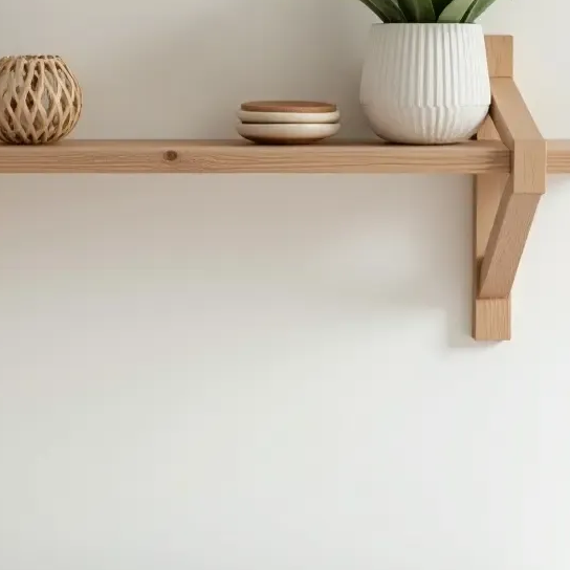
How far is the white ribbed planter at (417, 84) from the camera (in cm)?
172.4
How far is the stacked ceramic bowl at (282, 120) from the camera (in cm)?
171.4
